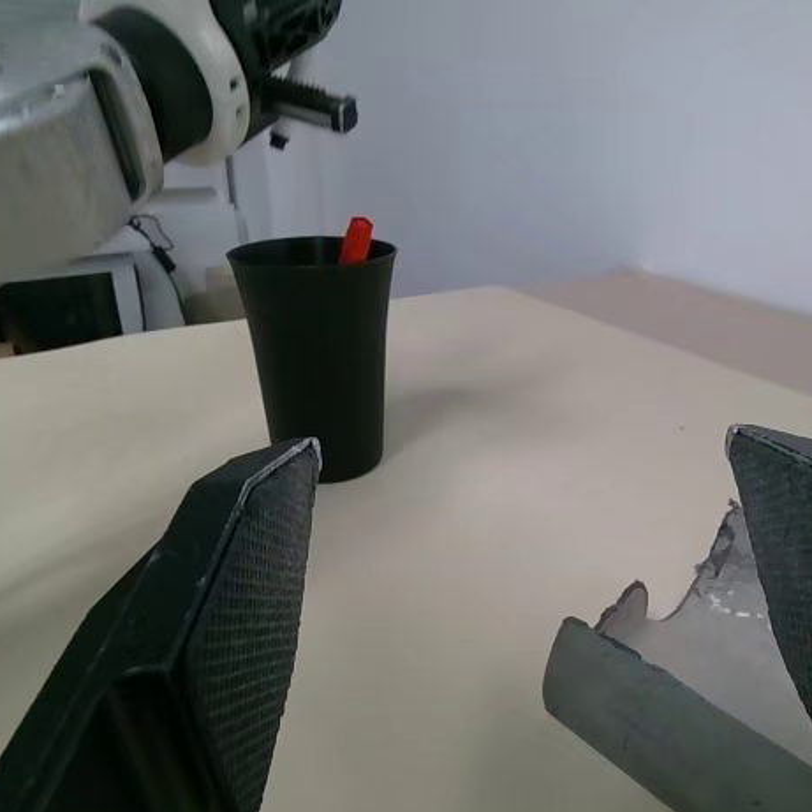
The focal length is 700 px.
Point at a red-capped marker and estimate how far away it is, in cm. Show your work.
Position in the image: (354, 238)
Edge pixels: (351, 265), (363, 217)
Apparent span = √((363 − 351)² + (265 − 217)²) = 49 px
True span ≈ 2.3 cm
Depth = focal length × true span / apparent span = 700 × 2.3 / 49 = 32.9 cm
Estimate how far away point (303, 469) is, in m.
0.096
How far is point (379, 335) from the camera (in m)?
0.356
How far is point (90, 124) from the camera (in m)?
0.203
